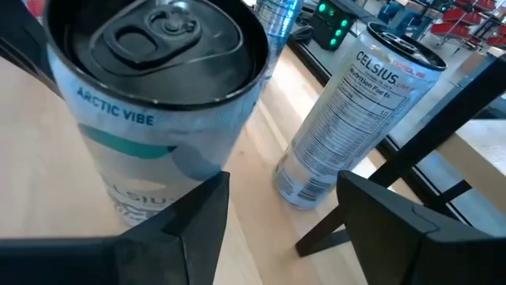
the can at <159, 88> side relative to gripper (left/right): Left
